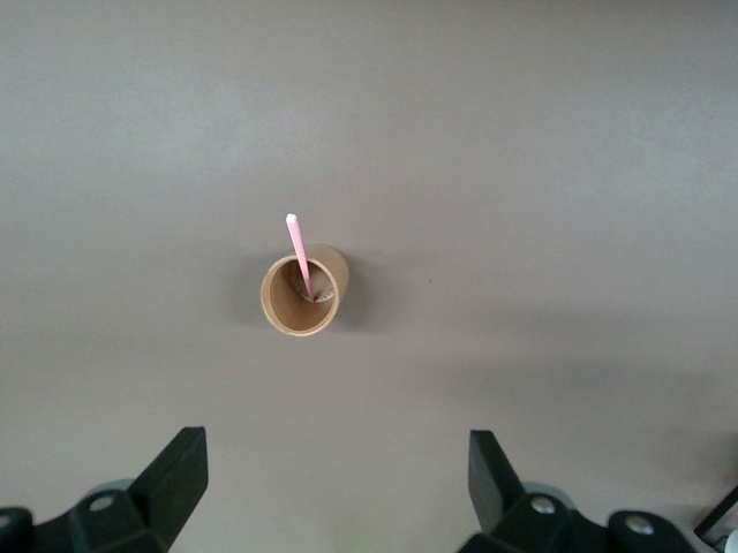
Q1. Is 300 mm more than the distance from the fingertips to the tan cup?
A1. No.

